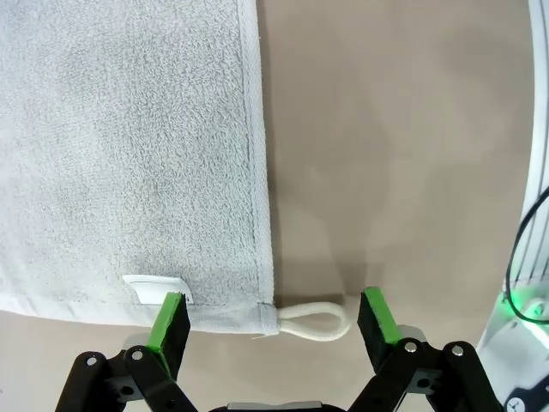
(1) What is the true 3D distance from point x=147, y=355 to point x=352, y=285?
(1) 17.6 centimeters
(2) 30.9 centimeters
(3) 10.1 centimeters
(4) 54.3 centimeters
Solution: (3)
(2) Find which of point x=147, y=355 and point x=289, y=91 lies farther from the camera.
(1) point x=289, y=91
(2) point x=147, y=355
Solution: (1)
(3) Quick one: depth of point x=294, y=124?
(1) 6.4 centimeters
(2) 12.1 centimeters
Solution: (2)
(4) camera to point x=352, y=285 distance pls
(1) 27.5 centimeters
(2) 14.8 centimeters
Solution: (2)
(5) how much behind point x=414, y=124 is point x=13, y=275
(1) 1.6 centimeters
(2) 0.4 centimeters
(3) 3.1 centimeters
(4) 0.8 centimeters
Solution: (3)
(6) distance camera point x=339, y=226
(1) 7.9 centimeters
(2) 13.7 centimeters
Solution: (2)
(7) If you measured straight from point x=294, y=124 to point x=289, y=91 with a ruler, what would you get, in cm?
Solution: 1.3 centimeters
